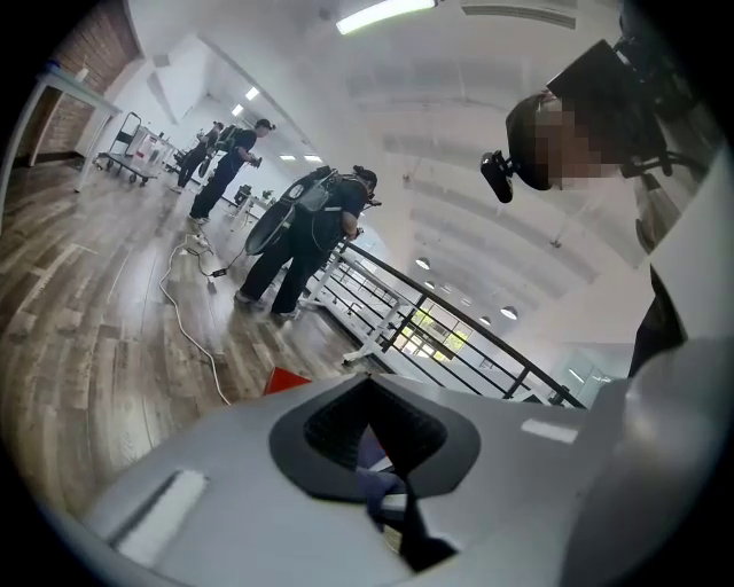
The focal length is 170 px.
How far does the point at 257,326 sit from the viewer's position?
1.105m

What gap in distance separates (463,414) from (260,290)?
60.19 inches

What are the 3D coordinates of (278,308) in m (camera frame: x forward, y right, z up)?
(1.440, -0.801, -0.155)

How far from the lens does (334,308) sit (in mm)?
2378

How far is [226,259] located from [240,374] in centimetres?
155.1

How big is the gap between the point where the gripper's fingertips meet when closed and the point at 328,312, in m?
2.349

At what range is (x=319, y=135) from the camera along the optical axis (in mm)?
2553

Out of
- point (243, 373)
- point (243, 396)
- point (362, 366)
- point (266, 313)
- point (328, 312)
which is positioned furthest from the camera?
point (328, 312)

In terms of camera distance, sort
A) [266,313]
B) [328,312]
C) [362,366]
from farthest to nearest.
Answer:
[328,312] > [362,366] > [266,313]

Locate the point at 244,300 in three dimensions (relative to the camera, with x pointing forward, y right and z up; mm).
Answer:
(1217, -985, -75)

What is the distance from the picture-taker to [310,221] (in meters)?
1.197

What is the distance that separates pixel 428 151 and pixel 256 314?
12.882 ft

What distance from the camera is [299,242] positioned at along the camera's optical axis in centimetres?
125.5

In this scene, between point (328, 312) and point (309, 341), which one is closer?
point (309, 341)

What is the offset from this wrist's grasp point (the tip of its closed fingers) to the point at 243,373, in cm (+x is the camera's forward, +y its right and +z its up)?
(59.0, -61.9, -34.9)

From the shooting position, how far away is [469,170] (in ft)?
8.424

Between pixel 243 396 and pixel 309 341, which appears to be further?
pixel 309 341

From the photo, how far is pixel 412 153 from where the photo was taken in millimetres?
2998

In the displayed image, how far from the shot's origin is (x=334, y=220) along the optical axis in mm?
1230

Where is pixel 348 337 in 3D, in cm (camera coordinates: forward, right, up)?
(204.7, -24.0, -55.8)

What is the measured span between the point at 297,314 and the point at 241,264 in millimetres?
985

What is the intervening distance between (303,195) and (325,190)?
162 mm

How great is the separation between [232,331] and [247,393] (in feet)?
1.431

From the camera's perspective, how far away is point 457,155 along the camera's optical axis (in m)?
2.483
